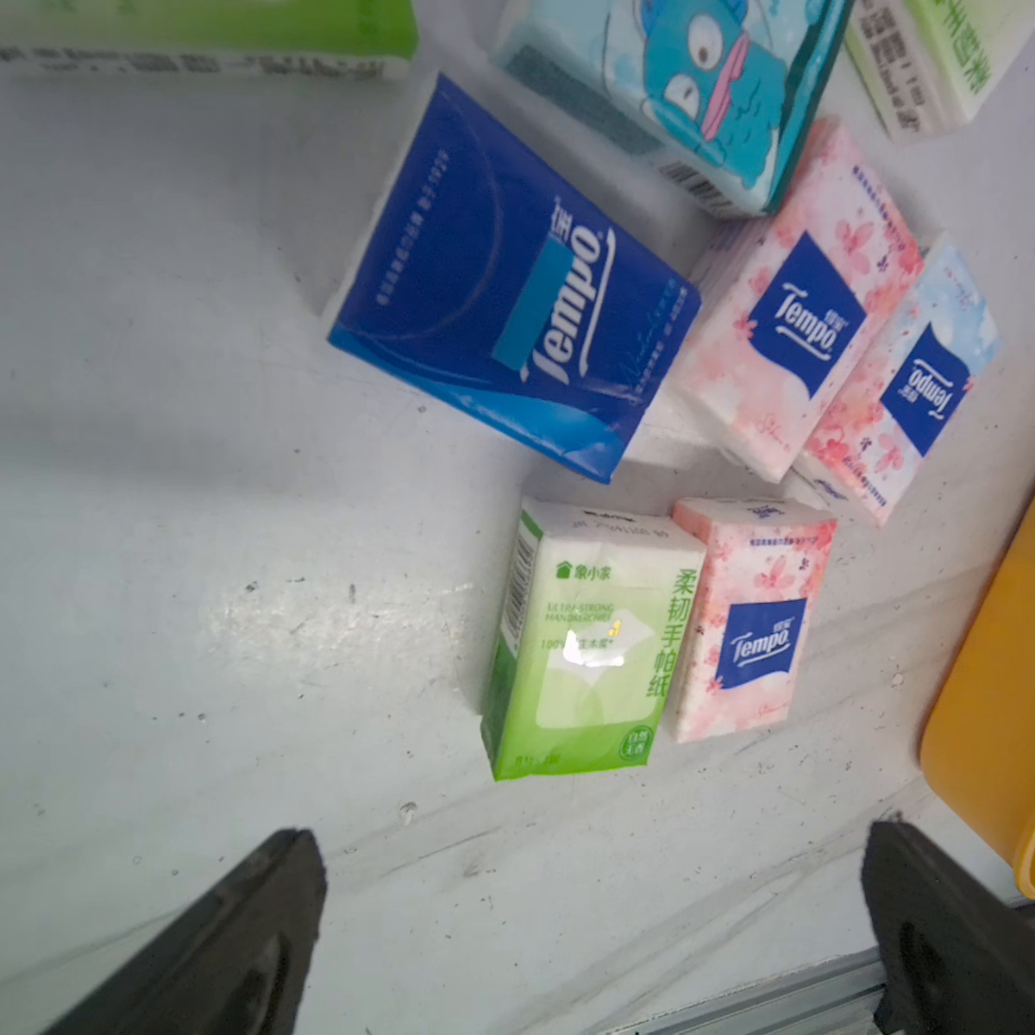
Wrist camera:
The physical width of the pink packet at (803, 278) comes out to 0.050 m.
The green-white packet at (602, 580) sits 0.154 m from the camera.
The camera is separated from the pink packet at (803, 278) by 0.147 m.
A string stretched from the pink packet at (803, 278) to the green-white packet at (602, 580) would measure 0.088 m.
